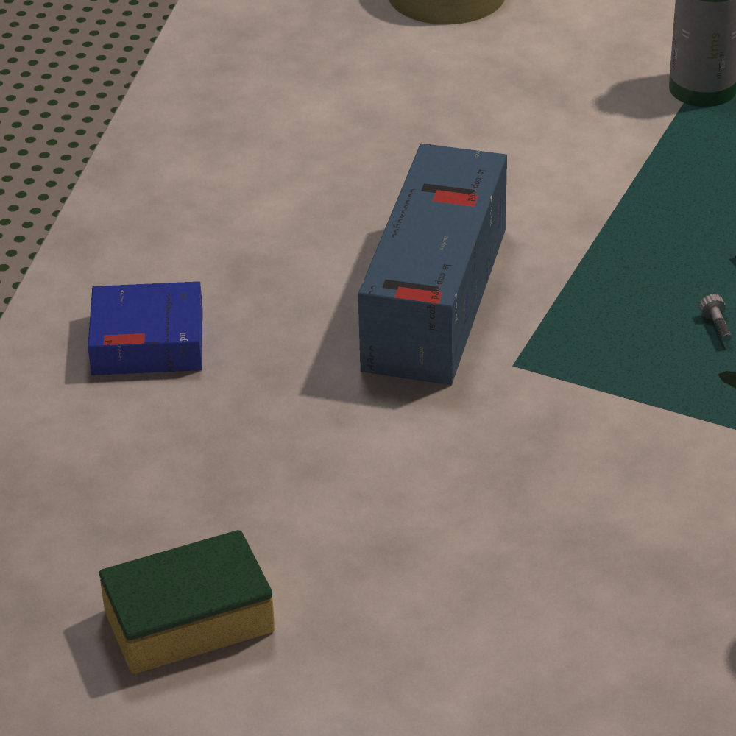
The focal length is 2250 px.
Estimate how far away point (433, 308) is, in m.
1.642
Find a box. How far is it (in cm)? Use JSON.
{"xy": [433, 264], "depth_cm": 167.5}
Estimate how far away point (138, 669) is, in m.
1.469
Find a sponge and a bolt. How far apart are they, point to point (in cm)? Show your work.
Sponge: at (187, 601), depth ~ 146.8 cm
Bolt: at (715, 312), depth ~ 172.5 cm
Difference in the image plane ~ 43.1 cm
Depth difference = 172.5 - 146.8 = 25.7 cm
Total distance = sqrt(difference in the image plane**2 + depth difference**2) = sqrt(43.1**2 + 25.7**2) = 50.2 cm
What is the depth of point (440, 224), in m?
1.713
